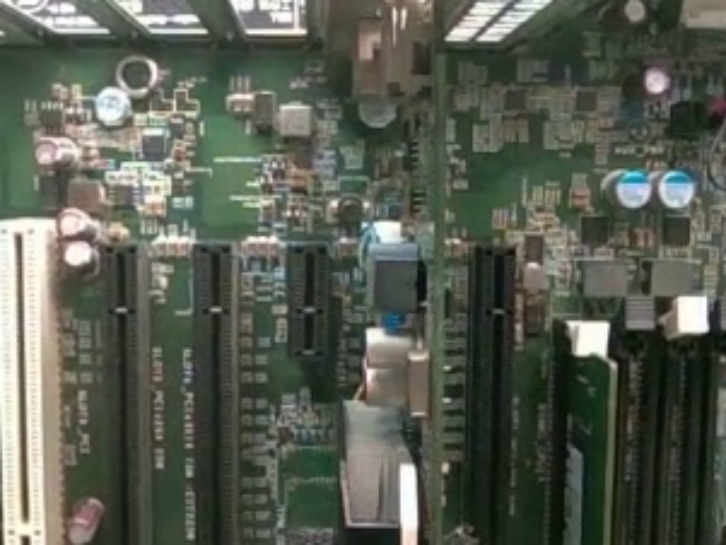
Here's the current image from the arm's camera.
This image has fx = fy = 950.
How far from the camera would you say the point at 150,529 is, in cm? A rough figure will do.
Approx. 22 cm
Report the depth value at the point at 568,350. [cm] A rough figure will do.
Approx. 21 cm
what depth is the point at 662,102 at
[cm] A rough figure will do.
Approx. 21 cm
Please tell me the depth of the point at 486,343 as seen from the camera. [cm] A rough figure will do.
Approx. 21 cm
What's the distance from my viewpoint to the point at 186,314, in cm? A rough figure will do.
Approx. 21 cm
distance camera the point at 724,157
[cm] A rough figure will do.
Approx. 21 cm
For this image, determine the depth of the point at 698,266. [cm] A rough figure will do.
Approx. 22 cm
